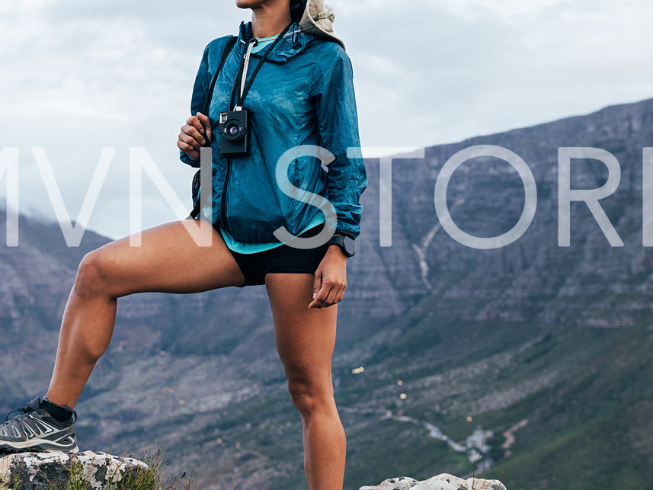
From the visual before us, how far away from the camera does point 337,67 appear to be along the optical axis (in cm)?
414

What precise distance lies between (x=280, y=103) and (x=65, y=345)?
1654mm

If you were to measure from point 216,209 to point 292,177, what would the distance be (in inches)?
17.0

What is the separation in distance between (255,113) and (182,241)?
0.76 m

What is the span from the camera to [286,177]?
4.00m

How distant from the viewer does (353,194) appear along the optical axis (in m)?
4.06

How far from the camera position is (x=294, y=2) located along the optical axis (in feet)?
14.5

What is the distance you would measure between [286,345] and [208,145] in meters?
1.13

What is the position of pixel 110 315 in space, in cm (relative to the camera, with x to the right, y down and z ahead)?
(-109, 35, 403)

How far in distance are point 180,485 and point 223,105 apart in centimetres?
196

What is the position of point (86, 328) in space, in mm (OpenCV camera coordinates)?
(-1202, 417, 3973)

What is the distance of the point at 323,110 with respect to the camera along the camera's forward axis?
4.15 m

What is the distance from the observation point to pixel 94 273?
12.7ft

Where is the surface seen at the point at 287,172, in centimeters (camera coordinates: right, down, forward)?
(-20, -36, 401)

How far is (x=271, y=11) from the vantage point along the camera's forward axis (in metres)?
4.34

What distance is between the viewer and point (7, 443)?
3.84m

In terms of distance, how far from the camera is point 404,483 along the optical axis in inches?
179

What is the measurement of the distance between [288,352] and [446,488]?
115 centimetres
